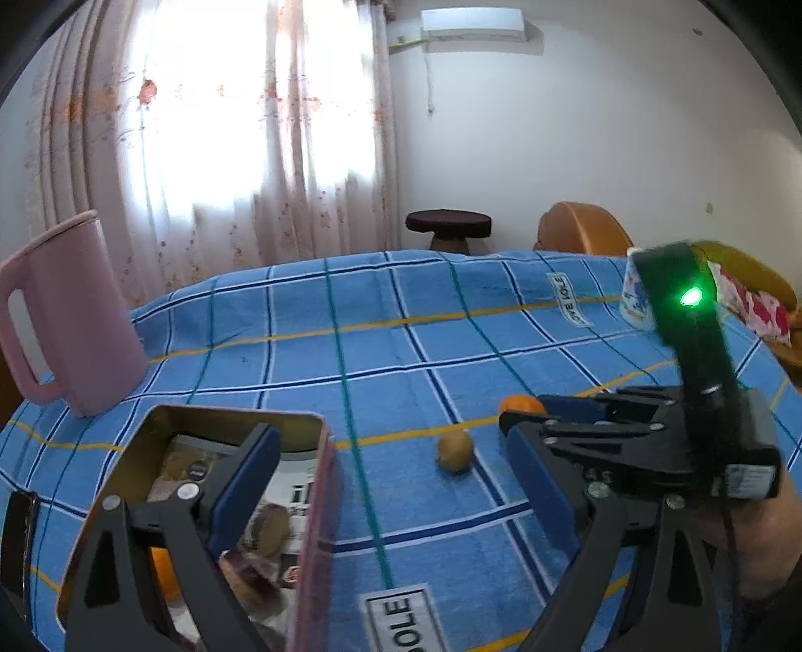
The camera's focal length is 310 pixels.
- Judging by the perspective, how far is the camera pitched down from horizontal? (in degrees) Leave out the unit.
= 30
